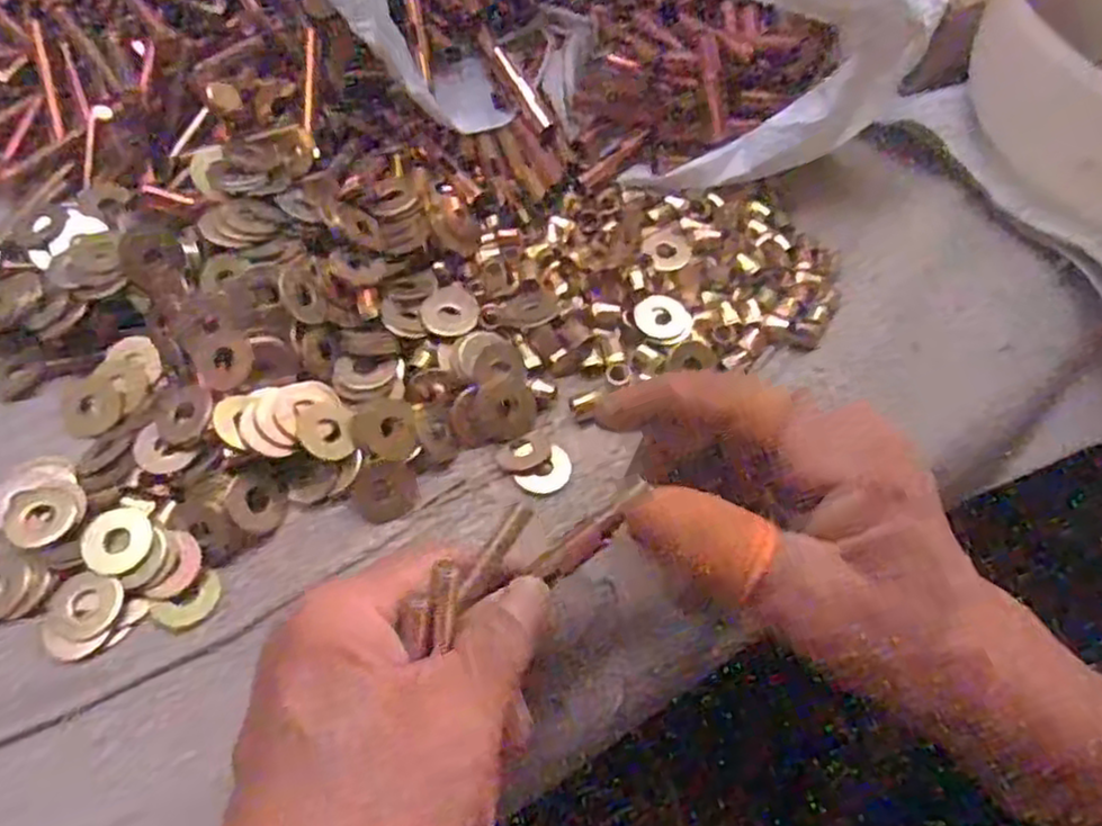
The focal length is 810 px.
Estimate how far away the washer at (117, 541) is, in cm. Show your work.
Endpoints: (80, 541), (153, 541)
Real span ≈ 2.3 cm
Span in pixels = 153 − 80 = 73 px
Distance = focal length × real span ÷ span in pixels = 810 × 2.3 ÷ 73 = 25.5 cm
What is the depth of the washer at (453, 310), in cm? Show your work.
Endpoints: (418, 310), (480, 310)
Real span ≈ 2.4 cm
Span in pixels = 480 − 418 = 62 px
Distance = focal length × real span ÷ span in pixels = 810 × 2.4 ÷ 62 = 31.4 cm
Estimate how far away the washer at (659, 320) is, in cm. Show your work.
Endpoints: (632, 320), (694, 320)
Real span ≈ 2.4 cm
Span in pixels = 694 − 632 = 62 px
Distance = focal length × real span ÷ span in pixels = 810 × 2.4 ÷ 62 = 31.4 cm
